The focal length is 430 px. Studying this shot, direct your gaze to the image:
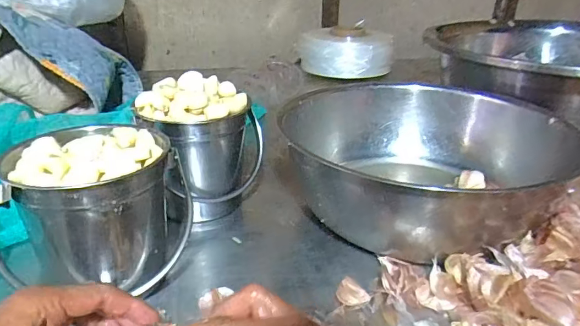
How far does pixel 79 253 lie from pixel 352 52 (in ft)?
2.626

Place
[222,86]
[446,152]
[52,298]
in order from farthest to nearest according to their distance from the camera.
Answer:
[446,152] → [222,86] → [52,298]

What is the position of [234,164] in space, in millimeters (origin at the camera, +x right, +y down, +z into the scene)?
(-67, 2, 520)

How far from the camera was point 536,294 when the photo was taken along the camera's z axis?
1.056 feet

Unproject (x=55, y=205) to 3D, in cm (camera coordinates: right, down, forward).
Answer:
(-18.4, 3.4, 33.7)

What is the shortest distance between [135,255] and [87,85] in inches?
16.35

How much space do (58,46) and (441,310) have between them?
0.665 metres

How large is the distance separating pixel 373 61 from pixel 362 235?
0.656 metres

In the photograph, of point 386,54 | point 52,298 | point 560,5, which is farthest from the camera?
point 560,5

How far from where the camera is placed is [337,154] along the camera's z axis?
0.543 metres

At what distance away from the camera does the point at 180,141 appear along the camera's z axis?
1.593 feet

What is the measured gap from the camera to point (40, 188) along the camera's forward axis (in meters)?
0.325

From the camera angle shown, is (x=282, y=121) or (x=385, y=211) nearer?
(x=385, y=211)

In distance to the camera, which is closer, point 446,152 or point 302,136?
point 302,136

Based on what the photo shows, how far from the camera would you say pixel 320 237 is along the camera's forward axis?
482 mm

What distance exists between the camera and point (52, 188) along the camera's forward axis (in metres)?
0.328

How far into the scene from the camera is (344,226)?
0.470 m

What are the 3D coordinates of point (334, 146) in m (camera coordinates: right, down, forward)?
(0.056, -0.021, 0.545)

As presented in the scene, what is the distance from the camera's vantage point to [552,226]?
1.337 ft

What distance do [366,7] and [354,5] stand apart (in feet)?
0.125

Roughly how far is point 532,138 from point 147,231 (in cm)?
45.2

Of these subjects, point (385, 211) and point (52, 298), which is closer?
point (52, 298)

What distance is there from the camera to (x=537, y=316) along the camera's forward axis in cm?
32.2
